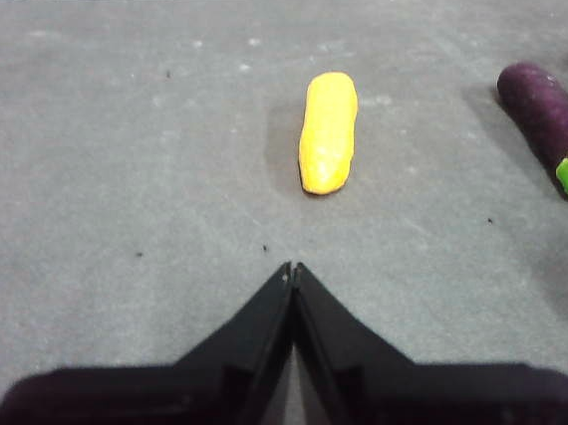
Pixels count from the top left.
Prompt: Horizontally, relative to the purple vegetable, is the corn left or right in the picture?
Response: Left.

Prompt: Considering only width, is the corn narrow enough to pass between fingers opened to 0.07 m? Write 1 for yes and 0 for no.
Response: 1

